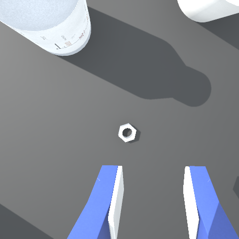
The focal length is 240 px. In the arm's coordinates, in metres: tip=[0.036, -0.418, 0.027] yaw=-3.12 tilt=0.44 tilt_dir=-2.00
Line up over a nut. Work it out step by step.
Nut: pixel (129, 137)
Going straight down, the gripper lands at: (131, 138)
Offset right in the picture ~ -0.002 m
Offset up in the picture ~ 0.000 m
Picture right, in the arm's axes = (cos(yaw), sin(yaw)) = (cos(-3.12), sin(-3.12)) = (-1.000, -0.022)
Picture up, in the arm's axes = (-sin(yaw), cos(yaw)) = (0.022, -1.000)
Move = offset right * picture right + offset up * picture up = -0.002 * (-1.000, -0.022) + 0.000 * (0.022, -1.000) = (0.002, 0.000) m
Goal = tip + move = (0.036, -0.418) + (0.002, 0.000) = (0.038, -0.418) m
Length of the move = sqrt(0.002**2 + 0.000**2) = 0.002 m
Lined up to begin with (within 0.02 m)? 0.002 < 0.02, so yes
